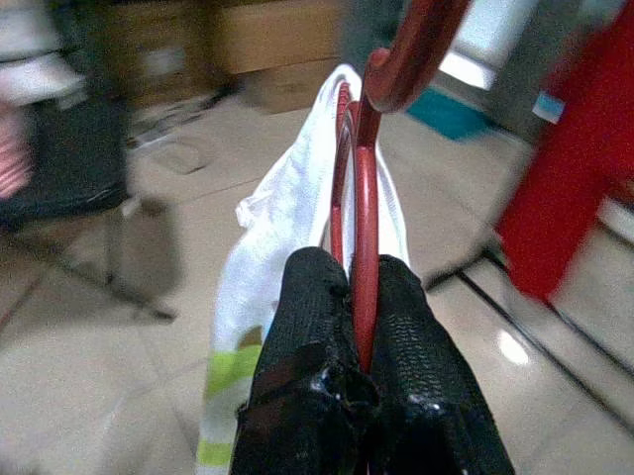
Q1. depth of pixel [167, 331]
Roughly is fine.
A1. ~92 cm.

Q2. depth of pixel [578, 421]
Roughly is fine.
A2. ~84 cm.

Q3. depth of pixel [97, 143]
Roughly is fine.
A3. ~84 cm.

